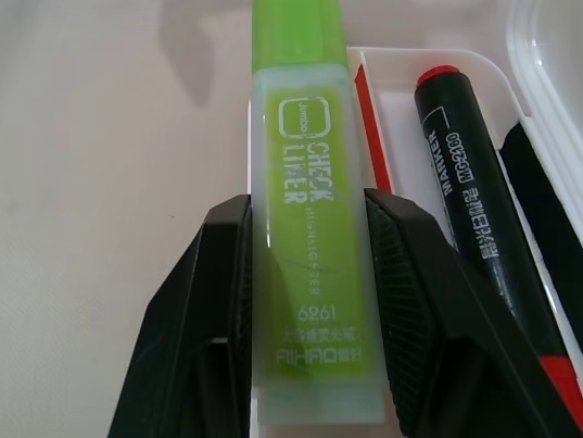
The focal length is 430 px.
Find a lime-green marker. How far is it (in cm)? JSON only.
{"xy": [302, 57], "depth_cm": 11.0}
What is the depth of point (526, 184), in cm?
13.5
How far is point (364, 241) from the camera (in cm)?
8.6
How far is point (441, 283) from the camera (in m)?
0.063
